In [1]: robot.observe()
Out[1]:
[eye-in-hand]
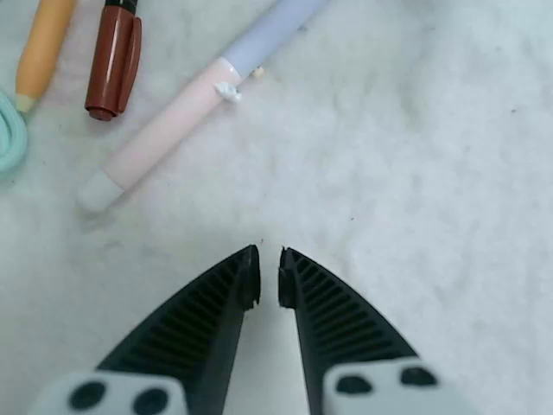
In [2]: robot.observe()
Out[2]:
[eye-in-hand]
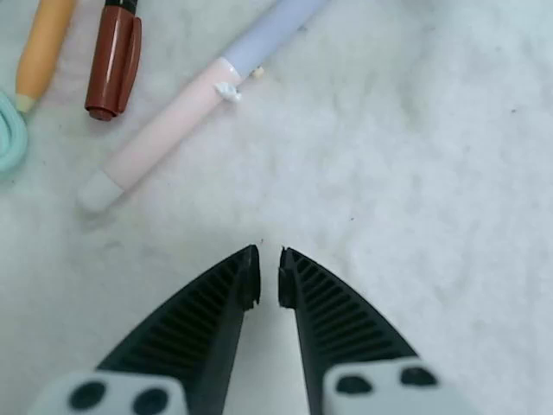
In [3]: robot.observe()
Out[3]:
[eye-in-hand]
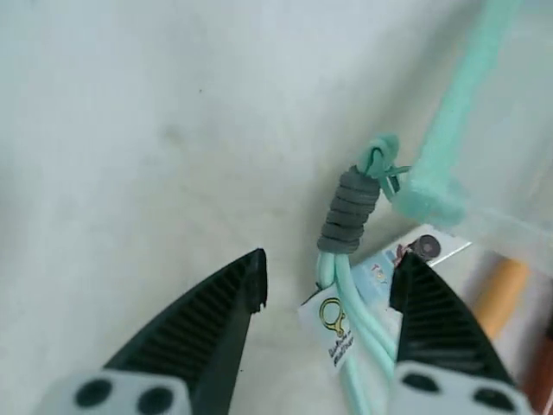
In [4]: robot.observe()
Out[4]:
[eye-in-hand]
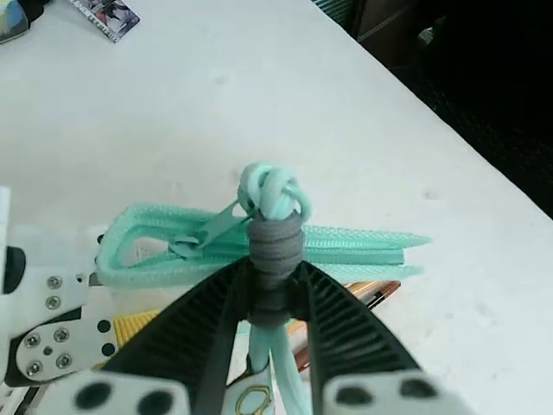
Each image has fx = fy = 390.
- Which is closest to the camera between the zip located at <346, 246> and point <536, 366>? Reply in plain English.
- Between point <536, 366> and the zip located at <346, 246>, the nearer to the camera turns out to be the zip located at <346, 246>.
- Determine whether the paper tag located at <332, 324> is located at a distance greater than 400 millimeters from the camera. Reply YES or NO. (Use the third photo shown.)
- NO
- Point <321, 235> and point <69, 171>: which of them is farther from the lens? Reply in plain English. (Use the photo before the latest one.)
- Comparing point <69, 171> and point <321, 235>, the more distant object is point <69, 171>.
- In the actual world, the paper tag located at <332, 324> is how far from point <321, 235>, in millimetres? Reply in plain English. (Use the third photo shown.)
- The distance separating the paper tag located at <332, 324> and point <321, 235> is roughly 41 millimeters.
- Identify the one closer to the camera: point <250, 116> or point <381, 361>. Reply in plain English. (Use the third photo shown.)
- Out of point <250, 116> and point <381, 361>, closest to the camera is point <381, 361>.
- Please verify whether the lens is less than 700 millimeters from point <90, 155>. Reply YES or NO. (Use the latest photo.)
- YES
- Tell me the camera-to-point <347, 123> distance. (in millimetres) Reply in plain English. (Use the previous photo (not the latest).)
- Point <347, 123> sits 191 millimeters from the camera.
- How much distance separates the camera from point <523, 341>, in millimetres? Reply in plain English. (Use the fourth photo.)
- Along the camera's viewing axis, point <523, 341> is 411 millimeters out.
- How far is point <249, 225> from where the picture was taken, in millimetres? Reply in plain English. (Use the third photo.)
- The range from the camera to point <249, 225> is 198 millimeters.
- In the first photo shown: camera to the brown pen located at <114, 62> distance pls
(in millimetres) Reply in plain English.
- From the lens, the brown pen located at <114, 62> is about 160 millimeters away.
